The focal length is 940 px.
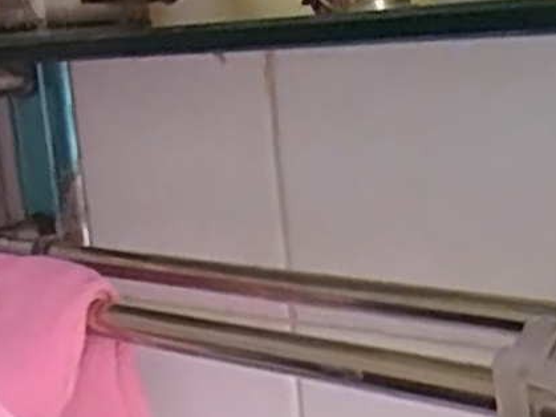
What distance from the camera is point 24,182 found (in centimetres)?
45.6

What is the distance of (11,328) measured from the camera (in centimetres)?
28.1

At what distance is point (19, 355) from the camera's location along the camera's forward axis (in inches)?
10.82

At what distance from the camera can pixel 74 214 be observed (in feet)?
1.406

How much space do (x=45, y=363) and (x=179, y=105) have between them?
0.443ft

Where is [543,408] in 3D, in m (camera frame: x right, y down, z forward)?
(0.058, 0.044, 0.206)

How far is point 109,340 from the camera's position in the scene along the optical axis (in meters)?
0.294

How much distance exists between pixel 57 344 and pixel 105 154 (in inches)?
5.71

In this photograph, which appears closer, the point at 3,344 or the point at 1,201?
the point at 3,344

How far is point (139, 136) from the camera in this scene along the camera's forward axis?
0.393 meters

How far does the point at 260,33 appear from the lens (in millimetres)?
181

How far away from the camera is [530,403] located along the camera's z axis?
0.674 ft

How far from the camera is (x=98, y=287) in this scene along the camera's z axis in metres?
0.285

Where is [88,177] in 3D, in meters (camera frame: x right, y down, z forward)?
(-0.084, -0.014, 0.413)

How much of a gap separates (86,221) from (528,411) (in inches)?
10.65

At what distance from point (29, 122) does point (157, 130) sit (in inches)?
2.82

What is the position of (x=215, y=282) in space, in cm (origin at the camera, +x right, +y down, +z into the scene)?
(-2.2, 2.6, 32.8)
